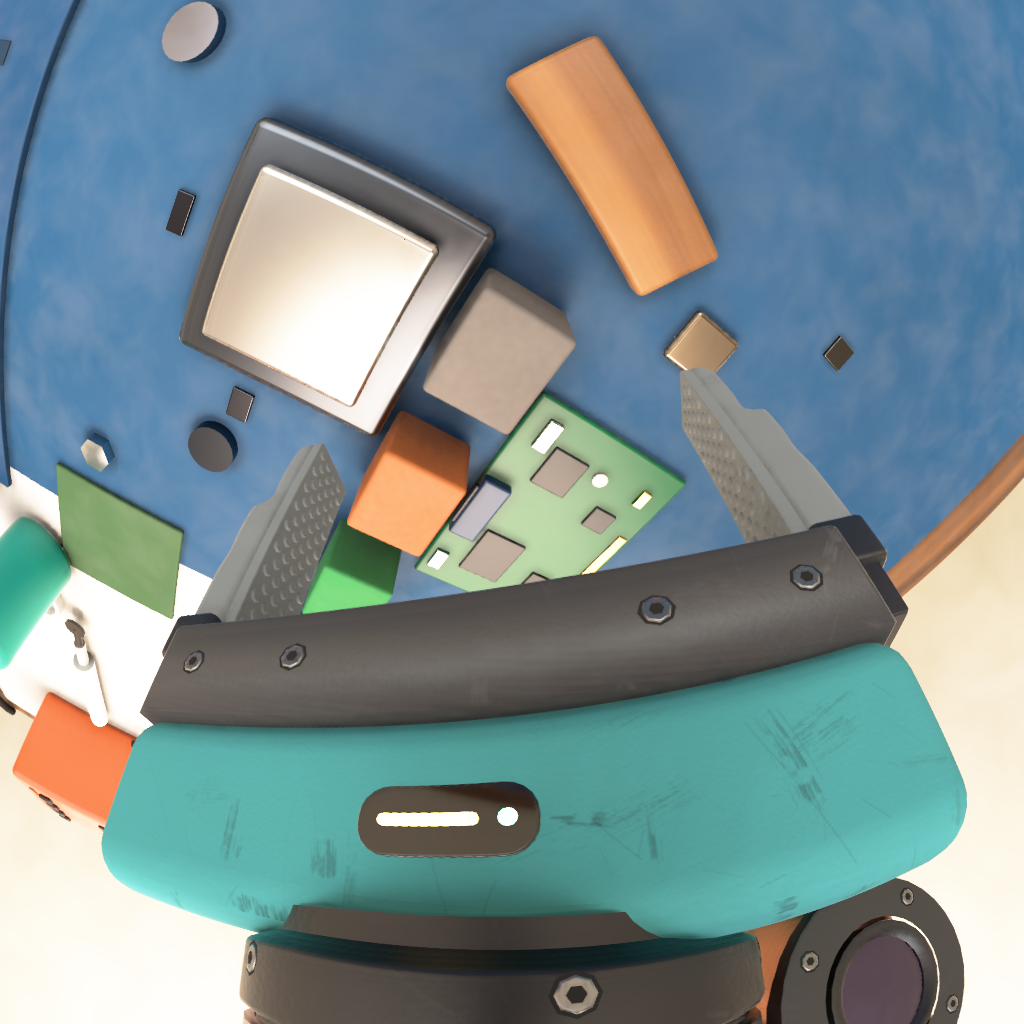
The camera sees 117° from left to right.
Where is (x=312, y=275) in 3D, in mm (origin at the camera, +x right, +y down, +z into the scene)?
(-96, -114, 211)

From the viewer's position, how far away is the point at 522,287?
242 millimetres

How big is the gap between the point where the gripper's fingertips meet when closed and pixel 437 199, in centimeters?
13.8

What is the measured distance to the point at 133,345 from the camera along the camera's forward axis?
0.251m

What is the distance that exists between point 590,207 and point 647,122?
0.171ft

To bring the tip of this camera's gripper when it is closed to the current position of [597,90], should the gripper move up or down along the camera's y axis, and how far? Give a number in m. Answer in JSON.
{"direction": "up", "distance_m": 0.166}

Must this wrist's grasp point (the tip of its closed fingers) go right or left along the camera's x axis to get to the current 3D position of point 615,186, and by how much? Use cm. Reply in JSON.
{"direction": "right", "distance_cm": 5.2}

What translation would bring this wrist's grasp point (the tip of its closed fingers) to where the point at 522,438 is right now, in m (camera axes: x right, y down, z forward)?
(0.010, -0.020, 0.151)

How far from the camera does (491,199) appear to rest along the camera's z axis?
218 millimetres

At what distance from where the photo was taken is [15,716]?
119.3 cm

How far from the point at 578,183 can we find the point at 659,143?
4.5 cm

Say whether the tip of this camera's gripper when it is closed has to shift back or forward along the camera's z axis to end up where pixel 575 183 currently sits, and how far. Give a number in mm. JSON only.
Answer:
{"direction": "forward", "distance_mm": 49}

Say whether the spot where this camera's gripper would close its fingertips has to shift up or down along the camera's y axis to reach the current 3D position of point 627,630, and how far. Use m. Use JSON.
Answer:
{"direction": "down", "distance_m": 0.039}

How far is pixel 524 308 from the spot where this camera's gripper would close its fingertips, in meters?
0.088

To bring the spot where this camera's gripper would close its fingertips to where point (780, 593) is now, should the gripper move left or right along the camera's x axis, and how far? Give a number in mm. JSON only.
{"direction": "right", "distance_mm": 37}

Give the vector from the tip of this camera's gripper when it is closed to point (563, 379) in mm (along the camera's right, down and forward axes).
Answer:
(33, -52, 132)

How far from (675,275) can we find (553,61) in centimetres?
12.3

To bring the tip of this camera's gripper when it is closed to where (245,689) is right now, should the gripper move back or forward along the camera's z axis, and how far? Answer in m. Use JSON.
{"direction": "back", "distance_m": 0.089}

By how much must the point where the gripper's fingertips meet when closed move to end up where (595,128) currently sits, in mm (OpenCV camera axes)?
(41, -150, 30)

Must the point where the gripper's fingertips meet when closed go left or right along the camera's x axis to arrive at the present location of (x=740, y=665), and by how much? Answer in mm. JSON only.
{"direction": "right", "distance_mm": 29}
